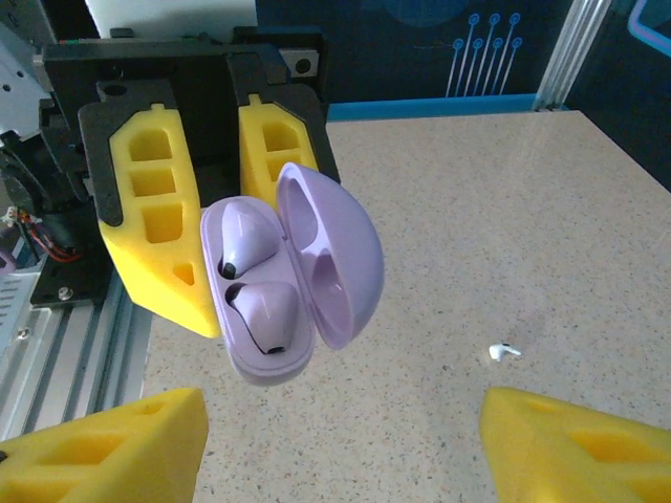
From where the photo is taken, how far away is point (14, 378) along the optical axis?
1.203ft

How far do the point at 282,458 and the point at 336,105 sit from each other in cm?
61.4

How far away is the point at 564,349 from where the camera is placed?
0.41 metres

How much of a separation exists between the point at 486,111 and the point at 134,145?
0.81 meters

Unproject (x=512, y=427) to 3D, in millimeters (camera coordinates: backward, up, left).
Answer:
(-78, -33, -34)

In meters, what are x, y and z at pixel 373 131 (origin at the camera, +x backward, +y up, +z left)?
(-0.674, 0.204, -0.060)

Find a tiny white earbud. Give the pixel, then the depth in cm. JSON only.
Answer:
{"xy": [503, 351], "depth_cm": 39.5}

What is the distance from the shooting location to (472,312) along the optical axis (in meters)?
0.43

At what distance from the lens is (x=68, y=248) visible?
44.7 cm

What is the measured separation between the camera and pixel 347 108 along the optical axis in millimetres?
750

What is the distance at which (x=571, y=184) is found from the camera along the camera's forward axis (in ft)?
1.95

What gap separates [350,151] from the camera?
0.63m

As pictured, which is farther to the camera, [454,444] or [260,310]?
[454,444]

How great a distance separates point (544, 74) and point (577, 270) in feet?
1.59

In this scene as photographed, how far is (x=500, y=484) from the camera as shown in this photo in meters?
0.09

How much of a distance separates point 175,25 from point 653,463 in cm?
16.8

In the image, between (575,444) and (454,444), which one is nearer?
(575,444)

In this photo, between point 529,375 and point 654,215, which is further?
point 654,215
